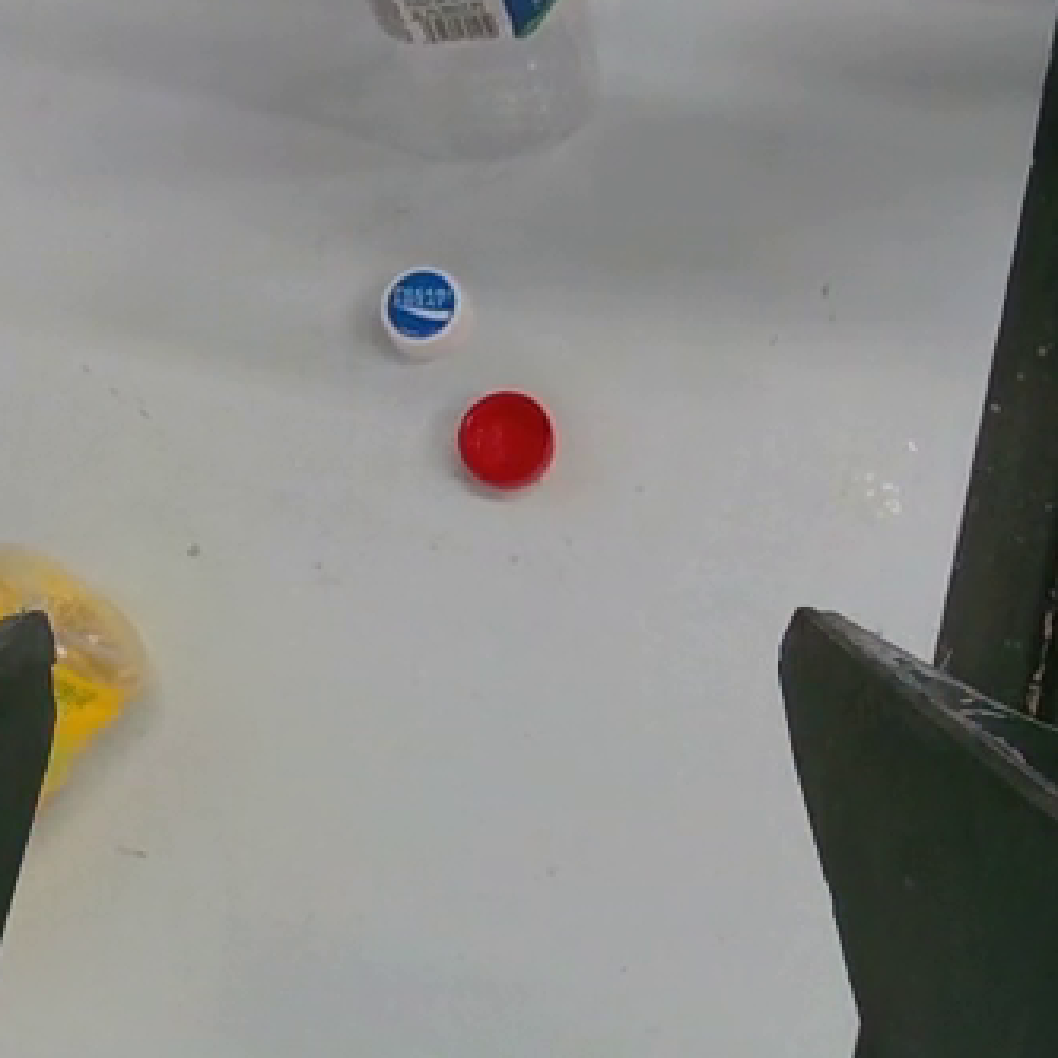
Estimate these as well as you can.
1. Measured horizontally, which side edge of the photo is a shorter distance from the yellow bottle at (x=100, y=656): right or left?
left
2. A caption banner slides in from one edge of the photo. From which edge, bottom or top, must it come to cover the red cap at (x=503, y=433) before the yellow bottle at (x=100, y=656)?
top
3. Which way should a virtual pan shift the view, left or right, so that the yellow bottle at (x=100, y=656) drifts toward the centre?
left
